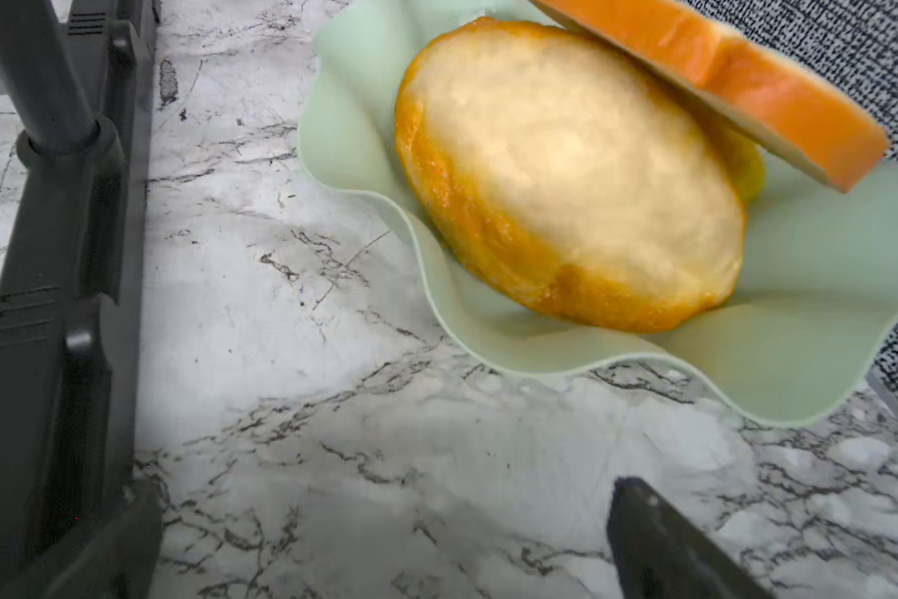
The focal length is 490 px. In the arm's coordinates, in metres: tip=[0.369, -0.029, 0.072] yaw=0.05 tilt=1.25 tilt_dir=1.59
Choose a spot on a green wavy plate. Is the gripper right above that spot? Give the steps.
Green wavy plate: pixel (839, 279)
Going straight down, the gripper lands at: (372, 586)
Offset right in the picture ≈ 0.141 m
Offset up in the picture ≈ 0.068 m
Picture right, in the arm's axes = (cos(yaw), sin(yaw)) = (cos(0.05), sin(0.05)) = (0.999, 0.050)
Picture up, in the arm's axes = (-sin(yaw), cos(yaw)) = (-0.050, 0.999)
Move = offset right * picture right + offset up * picture up = 0.141 * (0.999, 0.050) + 0.068 * (-0.050, 0.999) = (0.137, 0.075) m
New position = tip + move = (0.369, -0.029) + (0.137, 0.075) = (0.506, 0.046) m
Length of the move = sqrt(0.137^2 + 0.075^2) = 0.156 m
Lined up (within 0.02 m)? 0.156 >= 0.02, so no
